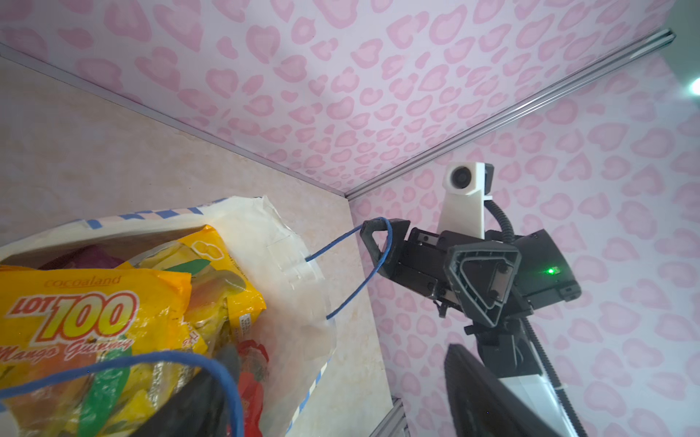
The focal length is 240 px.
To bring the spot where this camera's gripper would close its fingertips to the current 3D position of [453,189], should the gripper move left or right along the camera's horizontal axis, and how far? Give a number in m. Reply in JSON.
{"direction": "right", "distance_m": 0.119}

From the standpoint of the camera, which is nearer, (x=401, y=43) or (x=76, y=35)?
(x=76, y=35)

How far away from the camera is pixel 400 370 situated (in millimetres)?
888

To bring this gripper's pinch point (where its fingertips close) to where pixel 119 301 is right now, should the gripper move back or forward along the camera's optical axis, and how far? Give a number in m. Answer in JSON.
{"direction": "forward", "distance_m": 0.090}

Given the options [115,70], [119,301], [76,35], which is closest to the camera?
[119,301]

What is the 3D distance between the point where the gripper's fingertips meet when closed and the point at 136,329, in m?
0.180

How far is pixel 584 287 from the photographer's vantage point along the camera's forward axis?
0.642 m

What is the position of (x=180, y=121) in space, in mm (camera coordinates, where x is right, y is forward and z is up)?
(-352, 531, 197)

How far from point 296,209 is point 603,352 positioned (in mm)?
866

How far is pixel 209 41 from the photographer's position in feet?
1.348

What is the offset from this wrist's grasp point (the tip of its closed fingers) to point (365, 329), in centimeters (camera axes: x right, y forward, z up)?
(7.8, 72.1, -29.5)

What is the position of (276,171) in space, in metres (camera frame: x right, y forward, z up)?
(-0.190, 0.703, 0.125)

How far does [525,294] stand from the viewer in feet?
0.899

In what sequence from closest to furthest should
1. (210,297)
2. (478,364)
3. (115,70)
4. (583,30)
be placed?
(478,364)
(210,297)
(115,70)
(583,30)

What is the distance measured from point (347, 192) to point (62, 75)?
2.683 ft

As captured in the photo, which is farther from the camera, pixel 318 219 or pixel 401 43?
pixel 318 219

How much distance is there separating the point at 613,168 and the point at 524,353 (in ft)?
2.177

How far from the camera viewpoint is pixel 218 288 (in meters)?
0.272

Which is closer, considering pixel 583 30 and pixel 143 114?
pixel 143 114

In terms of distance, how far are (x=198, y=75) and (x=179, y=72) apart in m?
0.030

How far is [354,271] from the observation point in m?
0.860

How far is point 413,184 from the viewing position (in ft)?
3.033

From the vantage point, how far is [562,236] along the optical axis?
67.9cm

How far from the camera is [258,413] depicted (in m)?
0.240

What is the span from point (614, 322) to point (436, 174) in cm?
58.3

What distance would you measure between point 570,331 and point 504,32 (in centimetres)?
71.5

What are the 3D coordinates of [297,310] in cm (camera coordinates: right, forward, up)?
(-6.1, 33.2, -11.8)
